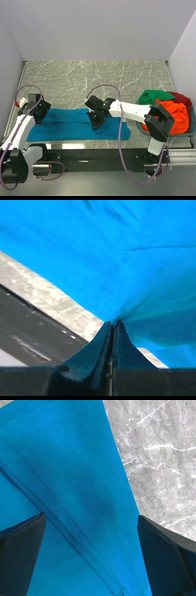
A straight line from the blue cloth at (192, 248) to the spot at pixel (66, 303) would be 13.3 cm long.
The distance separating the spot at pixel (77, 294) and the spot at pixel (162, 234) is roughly 9.2 cm.
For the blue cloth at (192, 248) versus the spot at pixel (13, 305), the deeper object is the spot at pixel (13, 305).
